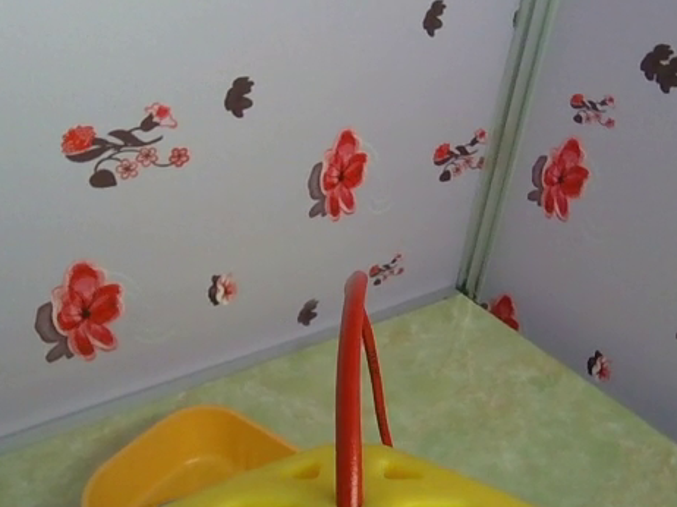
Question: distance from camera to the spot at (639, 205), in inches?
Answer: 28.6 in

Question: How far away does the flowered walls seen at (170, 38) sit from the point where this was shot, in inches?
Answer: 21.0 in

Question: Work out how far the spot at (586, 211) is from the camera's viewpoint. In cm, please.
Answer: 78.7 cm

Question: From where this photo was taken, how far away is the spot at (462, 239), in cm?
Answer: 92.9 cm

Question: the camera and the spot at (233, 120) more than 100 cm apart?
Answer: no

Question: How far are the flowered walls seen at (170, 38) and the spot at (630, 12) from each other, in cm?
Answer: 53.7 cm

